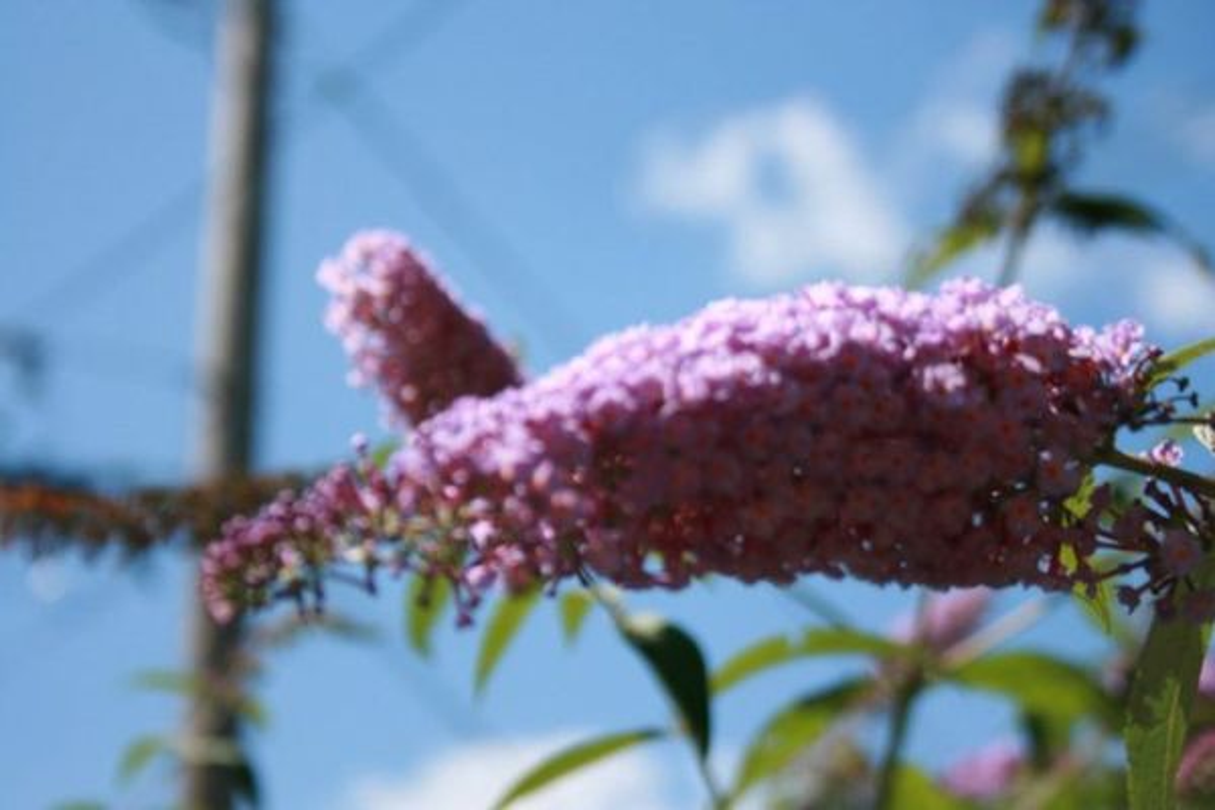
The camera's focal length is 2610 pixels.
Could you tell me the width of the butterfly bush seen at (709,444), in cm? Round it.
Approximately 5 centimeters.

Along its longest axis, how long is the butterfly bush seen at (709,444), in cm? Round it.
Approximately 18 centimeters.

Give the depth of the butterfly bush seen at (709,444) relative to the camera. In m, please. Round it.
Approximately 0.51 meters.

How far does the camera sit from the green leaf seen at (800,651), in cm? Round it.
Approximately 73 centimeters.

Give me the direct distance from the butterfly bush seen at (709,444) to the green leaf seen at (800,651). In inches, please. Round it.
Approximately 9 inches.

